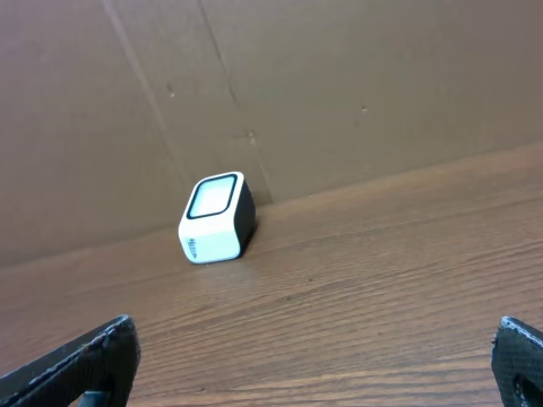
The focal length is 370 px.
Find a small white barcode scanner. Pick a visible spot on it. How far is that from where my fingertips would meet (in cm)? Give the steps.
Where the fingertips would meet: pixel (312, 336), depth ≈ 9.5 cm
Small white barcode scanner: pixel (220, 214), depth ≈ 51.6 cm
Ahead = object depth - fingertip depth = 51.6 - 9.5 = 42.1 cm
Right of the fingertips ≈ -13.1 cm
Down from the fingertips ≈ -1.7 cm
Total distance = √(ahead² + right² + down²) = √(42.1² + (-13.1)² + (-1.7)²) = 44.1 cm
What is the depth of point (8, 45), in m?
0.596
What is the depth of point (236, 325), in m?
0.395
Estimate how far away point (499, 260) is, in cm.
36.6
